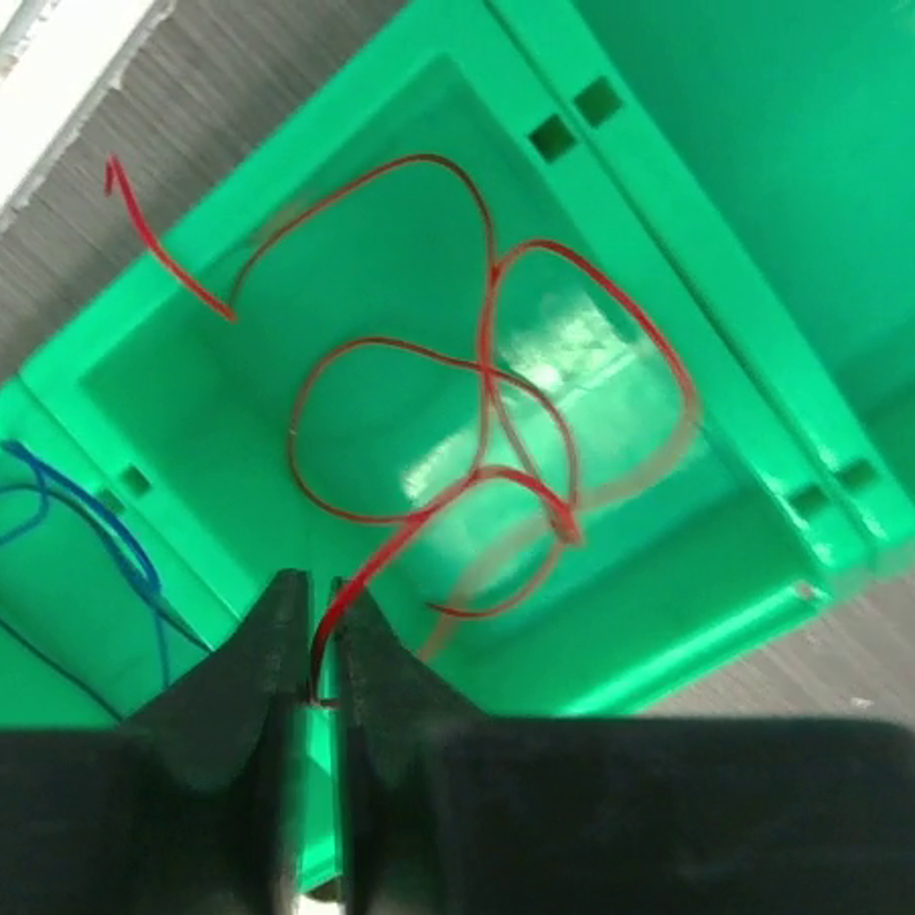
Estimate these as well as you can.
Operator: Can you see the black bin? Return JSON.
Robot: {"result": false}
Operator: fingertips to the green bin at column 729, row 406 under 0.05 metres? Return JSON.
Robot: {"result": false}
